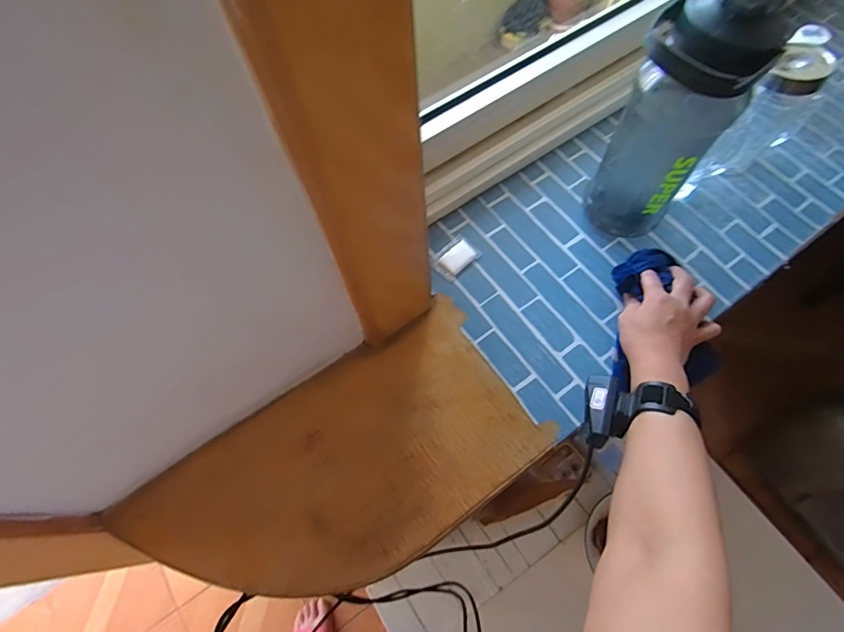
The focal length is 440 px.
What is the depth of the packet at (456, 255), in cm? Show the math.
Edge pixels: (440, 271), (470, 244)
True size ≈ 5.6 cm
Size in the image = √((470 - 440)² + (271 - 244)²) = 40 px
Distance from the camera = focal length × true size / size in the image = 440 × 5.6 / 40 = 61.6 cm
